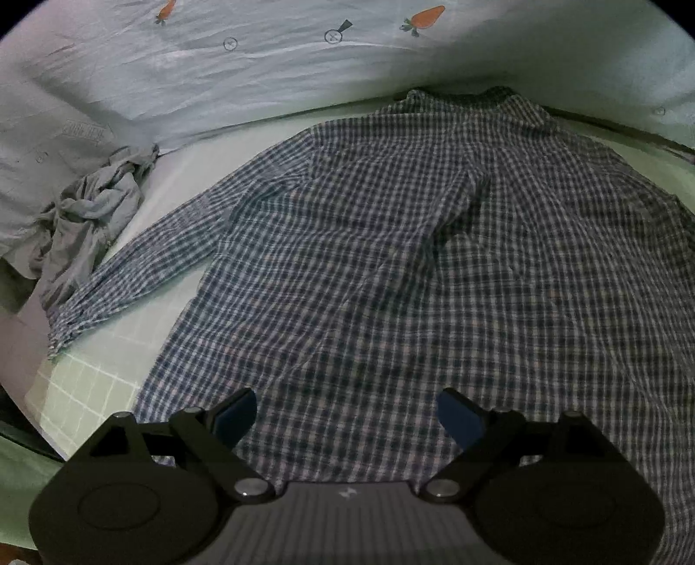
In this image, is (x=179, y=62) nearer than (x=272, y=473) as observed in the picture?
No

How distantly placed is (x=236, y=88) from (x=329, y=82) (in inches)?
7.08

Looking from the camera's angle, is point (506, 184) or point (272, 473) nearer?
point (272, 473)

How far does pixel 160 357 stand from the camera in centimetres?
28.1

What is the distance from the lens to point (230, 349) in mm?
273

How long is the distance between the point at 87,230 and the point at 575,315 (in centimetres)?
72.3

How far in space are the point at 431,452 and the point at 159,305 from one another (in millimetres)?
314

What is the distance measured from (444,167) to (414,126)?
0.11m

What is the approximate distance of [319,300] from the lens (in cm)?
28.1

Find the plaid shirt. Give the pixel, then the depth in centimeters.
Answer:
(391,270), 27.1 centimeters

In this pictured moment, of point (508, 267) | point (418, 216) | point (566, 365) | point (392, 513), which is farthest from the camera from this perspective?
point (418, 216)

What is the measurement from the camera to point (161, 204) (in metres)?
0.45

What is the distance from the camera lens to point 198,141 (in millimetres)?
568

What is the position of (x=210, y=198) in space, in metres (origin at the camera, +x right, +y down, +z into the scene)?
(-0.194, -0.165, 0.403)

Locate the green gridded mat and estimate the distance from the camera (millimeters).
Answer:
(82, 391), 280 millimeters

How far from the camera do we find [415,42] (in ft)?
1.14

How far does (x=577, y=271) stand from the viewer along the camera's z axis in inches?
9.26

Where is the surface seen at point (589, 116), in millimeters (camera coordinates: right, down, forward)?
(430, -360, 376)

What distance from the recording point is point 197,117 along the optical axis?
515 mm
